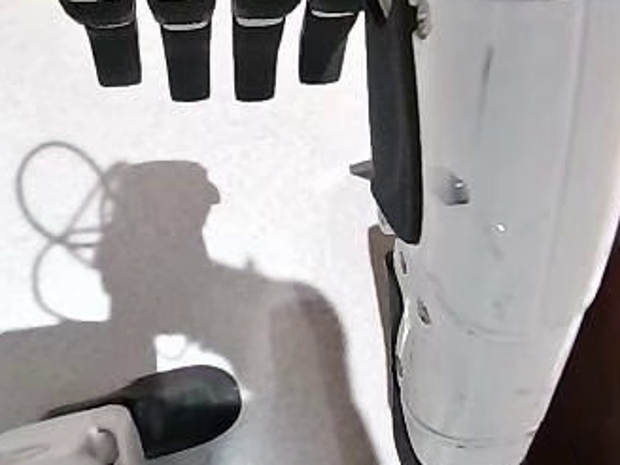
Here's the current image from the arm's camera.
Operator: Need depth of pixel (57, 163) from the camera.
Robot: around 54.3 centimeters
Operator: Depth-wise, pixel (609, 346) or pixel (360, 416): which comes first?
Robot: pixel (609, 346)
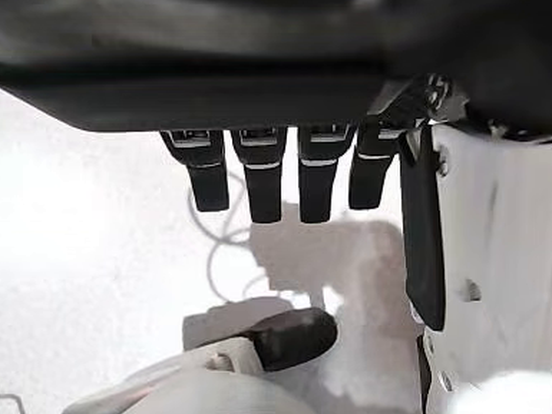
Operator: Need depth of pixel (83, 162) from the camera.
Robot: around 58.9 centimeters
